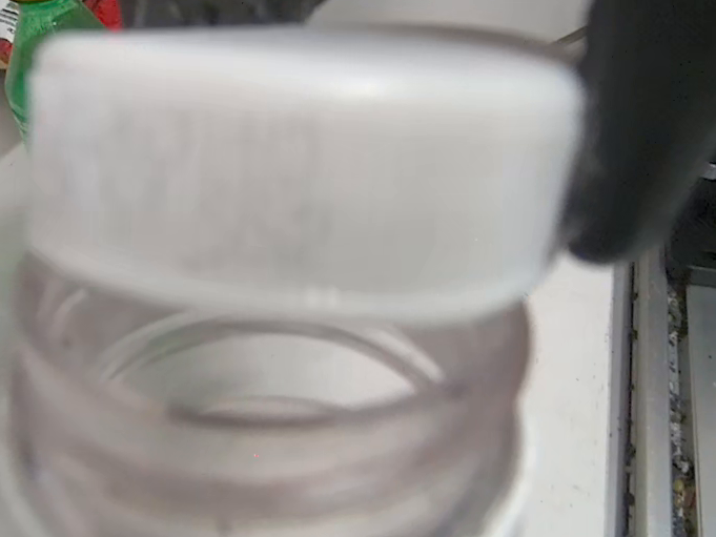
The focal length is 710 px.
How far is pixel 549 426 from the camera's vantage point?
1.036 ft

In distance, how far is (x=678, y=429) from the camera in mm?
318

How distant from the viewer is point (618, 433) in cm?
31.4

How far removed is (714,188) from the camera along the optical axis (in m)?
0.403

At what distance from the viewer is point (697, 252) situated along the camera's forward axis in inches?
14.72

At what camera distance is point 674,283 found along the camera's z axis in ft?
1.232
